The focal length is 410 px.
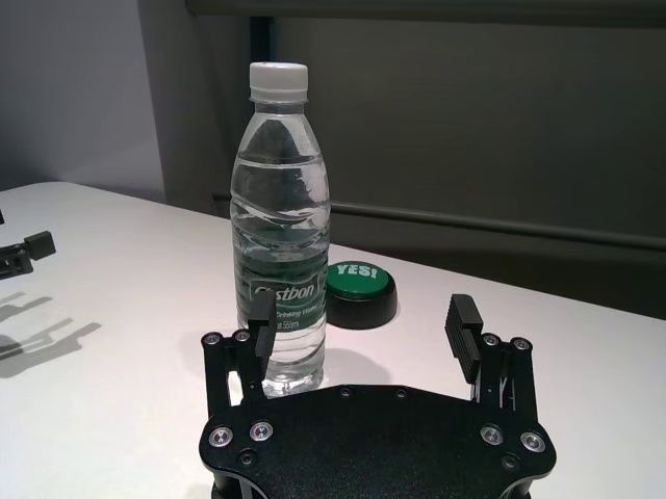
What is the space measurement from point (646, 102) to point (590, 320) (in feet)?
1.930

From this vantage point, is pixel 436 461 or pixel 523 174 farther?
pixel 523 174

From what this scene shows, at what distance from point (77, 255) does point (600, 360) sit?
0.582 meters

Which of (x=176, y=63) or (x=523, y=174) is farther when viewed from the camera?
(x=523, y=174)

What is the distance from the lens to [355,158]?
965 mm

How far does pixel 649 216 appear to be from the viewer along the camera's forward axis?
0.845 m

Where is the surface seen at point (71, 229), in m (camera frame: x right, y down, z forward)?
(-0.369, -0.035, 0.568)

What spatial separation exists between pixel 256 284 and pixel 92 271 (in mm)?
309

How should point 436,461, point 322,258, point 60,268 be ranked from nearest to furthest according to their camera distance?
point 436,461 → point 322,258 → point 60,268

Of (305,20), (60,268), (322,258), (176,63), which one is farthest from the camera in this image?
(305,20)

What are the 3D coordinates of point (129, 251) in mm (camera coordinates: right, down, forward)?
(-261, -4, 517)

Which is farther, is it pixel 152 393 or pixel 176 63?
pixel 176 63

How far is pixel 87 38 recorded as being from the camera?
0.602 meters

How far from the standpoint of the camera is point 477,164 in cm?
89.6

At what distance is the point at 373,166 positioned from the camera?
3.156 ft

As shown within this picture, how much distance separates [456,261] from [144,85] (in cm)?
76.2

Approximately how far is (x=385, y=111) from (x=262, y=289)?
73.9 cm

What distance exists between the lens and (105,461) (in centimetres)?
25.7

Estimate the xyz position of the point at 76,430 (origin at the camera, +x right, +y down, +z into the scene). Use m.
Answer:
(-0.176, 0.120, 0.276)

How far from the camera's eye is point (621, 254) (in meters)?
0.897

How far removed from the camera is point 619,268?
35.85 inches

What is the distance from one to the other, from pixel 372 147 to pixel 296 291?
2.426ft

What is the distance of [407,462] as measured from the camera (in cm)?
9.7
